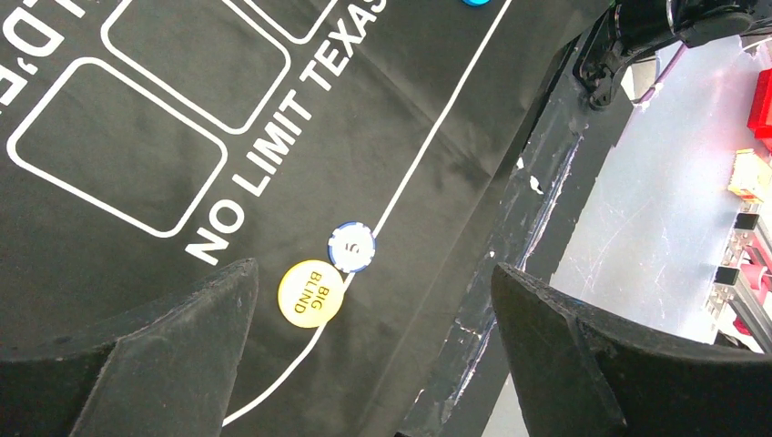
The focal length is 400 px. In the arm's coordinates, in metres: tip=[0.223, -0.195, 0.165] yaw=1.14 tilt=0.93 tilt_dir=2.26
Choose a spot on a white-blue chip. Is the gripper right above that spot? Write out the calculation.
White-blue chip: pixel (352, 240)
Where the gripper would land: (267, 233)
Gap right in the picture ≈ 0.066 m
Gap up in the picture ≈ -0.009 m
Picture right, in the arm's axes = (cos(yaw), sin(yaw)) = (cos(1.14), sin(1.14)) = (0.418, 0.909)
Picture up, in the arm's axes = (-sin(yaw), cos(yaw)) = (-0.909, 0.418)
Move = gap right × picture right + gap up × picture up = 0.066 × (0.418, 0.909) + (-0.009) × (-0.909, 0.418) = (0.036, 0.056) m
Target = tip + move = (0.223, -0.195) + (0.036, 0.056) = (0.259, -0.139) m
Distance to move = √(0.036² + 0.056²) = 0.067 m
Lined up (within 0.02 m)? 0.067 ≥ 0.02, so no
